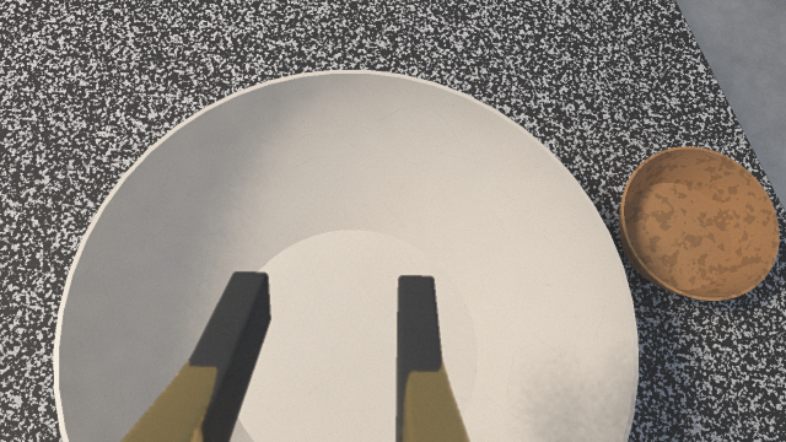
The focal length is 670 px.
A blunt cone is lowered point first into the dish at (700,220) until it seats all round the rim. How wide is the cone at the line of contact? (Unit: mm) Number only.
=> 59
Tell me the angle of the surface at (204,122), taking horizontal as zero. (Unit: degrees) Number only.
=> 84
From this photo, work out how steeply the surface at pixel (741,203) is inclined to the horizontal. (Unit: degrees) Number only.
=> 69
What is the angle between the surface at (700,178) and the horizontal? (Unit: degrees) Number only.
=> 68
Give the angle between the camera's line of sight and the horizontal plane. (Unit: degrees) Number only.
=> 72
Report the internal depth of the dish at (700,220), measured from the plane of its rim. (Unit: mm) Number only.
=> 19
